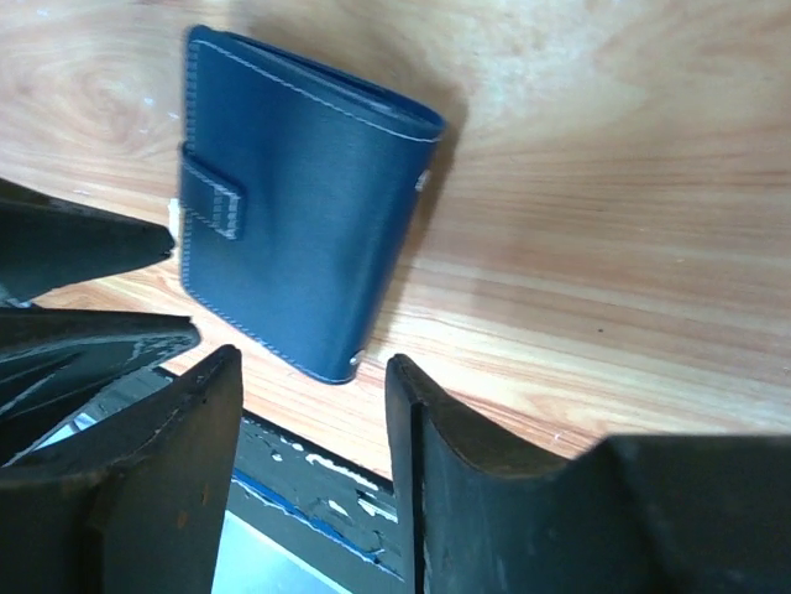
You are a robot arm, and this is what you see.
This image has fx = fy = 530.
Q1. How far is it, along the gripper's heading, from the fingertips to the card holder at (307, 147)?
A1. 1.5 inches

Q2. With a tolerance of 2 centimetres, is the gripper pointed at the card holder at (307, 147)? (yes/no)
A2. no

